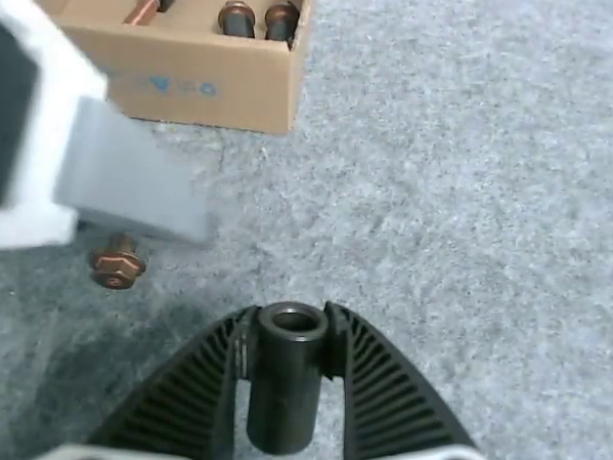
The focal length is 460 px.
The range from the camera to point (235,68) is 20.2 centimetres.
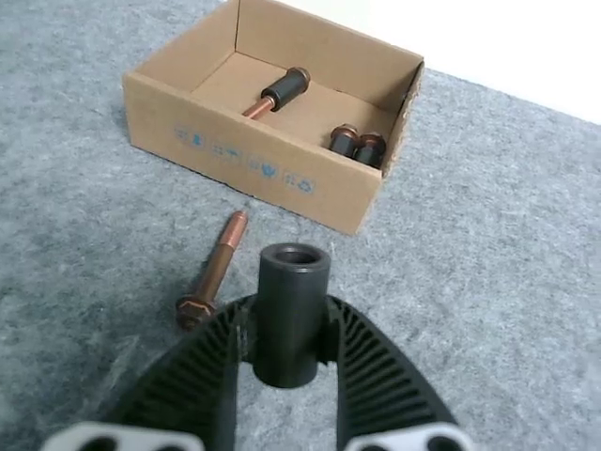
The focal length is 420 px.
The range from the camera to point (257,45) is 34.8 centimetres.
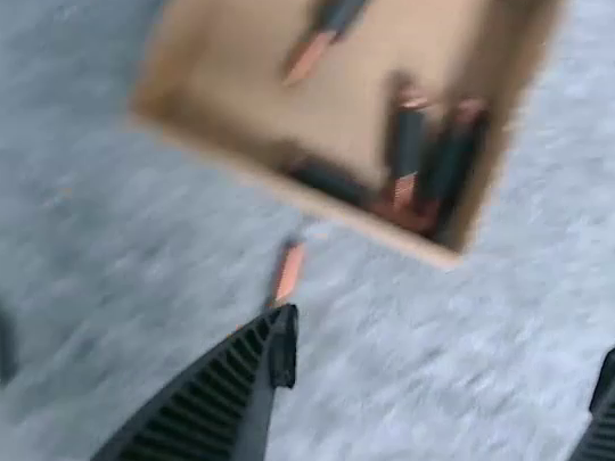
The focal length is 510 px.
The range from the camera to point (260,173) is 21.4 centimetres.
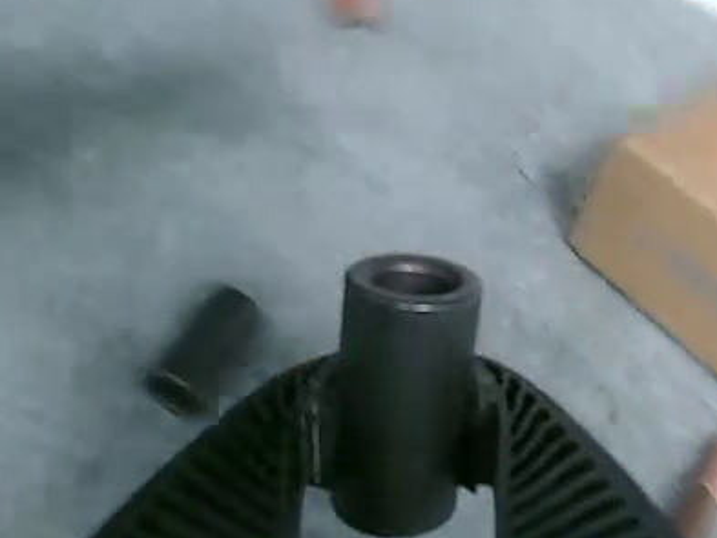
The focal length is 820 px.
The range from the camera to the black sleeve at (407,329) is 10.9 centimetres.
